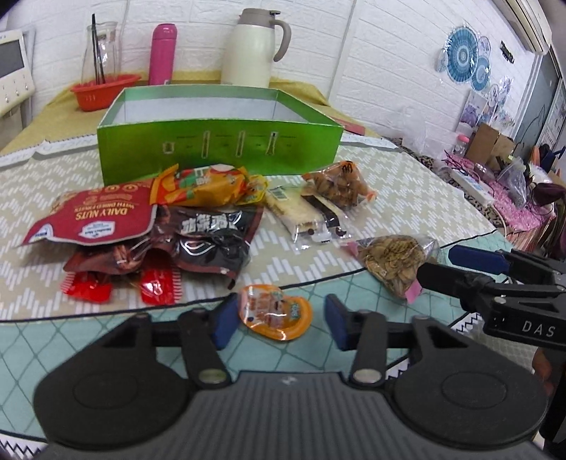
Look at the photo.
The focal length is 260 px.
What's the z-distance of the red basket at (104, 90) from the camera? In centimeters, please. 39.0 cm.
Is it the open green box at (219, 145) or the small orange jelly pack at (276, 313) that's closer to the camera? The small orange jelly pack.
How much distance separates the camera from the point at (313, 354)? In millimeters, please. I'd say 152 mm.
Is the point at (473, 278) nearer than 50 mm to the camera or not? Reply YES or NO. NO
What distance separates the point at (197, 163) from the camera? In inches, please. About 10.1 in.
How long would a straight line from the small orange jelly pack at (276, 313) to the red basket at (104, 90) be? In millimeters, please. Close to 575 mm.
